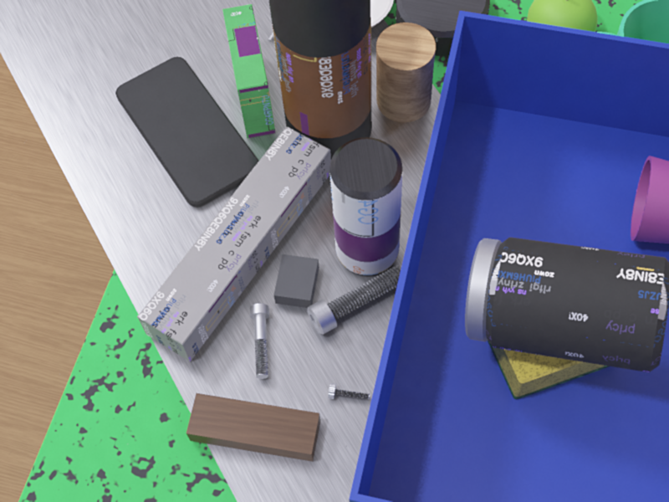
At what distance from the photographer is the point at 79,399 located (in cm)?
84.3

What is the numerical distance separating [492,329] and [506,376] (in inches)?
3.55

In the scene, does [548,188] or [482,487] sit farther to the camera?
[548,188]

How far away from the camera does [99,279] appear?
1607mm

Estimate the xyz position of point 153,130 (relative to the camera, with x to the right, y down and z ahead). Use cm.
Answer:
(-16.0, -10.6, 94.2)

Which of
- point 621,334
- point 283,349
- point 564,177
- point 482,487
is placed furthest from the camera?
point 564,177

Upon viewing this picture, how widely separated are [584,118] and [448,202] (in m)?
0.145

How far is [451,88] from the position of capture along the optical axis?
866 mm

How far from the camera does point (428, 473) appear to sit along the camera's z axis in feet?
2.625

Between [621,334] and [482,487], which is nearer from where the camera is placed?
[621,334]

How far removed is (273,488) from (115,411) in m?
0.141

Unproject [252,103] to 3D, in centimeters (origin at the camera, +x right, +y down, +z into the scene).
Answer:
(-7.0, -12.5, 89.8)

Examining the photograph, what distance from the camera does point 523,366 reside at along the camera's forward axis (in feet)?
2.603

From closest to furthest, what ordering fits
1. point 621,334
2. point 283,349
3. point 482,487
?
point 621,334
point 482,487
point 283,349

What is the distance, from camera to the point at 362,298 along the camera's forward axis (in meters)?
0.853

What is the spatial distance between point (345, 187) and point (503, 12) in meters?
0.332

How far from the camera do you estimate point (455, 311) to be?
0.859 meters

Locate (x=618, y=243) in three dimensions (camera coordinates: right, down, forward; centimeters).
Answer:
(23.5, -0.6, 88.1)

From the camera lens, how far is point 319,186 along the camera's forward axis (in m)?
0.915

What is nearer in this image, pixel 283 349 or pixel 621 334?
pixel 621 334

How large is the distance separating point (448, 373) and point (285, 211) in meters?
0.186

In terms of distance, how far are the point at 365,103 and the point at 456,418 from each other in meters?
0.267

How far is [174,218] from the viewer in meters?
0.910
